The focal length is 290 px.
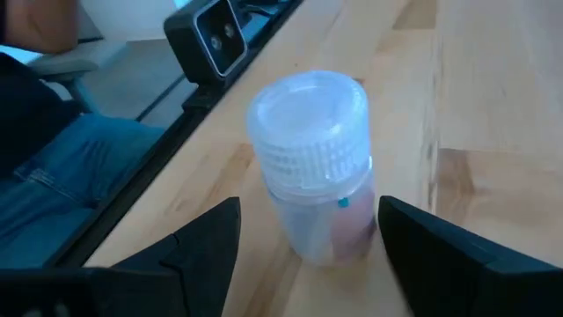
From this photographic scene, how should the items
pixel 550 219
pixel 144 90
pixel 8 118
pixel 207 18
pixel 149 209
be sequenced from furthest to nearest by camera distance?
pixel 144 90, pixel 8 118, pixel 207 18, pixel 149 209, pixel 550 219

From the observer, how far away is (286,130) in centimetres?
6.9

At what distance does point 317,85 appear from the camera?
0.077m

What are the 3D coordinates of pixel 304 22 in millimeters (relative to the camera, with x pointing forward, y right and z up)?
(270, 17, 131)

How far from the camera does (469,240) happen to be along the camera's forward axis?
69 millimetres

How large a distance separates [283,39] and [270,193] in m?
0.204

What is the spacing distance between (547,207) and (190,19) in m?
0.198

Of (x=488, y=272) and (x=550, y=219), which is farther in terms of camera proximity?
(x=550, y=219)

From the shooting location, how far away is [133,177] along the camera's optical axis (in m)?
0.161

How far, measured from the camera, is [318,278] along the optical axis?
0.101 meters

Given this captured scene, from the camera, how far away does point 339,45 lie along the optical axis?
0.731 ft

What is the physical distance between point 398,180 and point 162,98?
2.159 metres

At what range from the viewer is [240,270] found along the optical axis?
0.109m

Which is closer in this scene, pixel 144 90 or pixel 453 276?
pixel 453 276

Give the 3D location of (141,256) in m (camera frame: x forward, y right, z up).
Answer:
(0.063, -0.032, -0.021)

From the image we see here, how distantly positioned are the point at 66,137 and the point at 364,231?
586mm

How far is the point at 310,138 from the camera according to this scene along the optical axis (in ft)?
0.218

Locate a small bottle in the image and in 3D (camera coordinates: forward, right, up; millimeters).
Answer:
(310, 167), at (69, 6, -2)
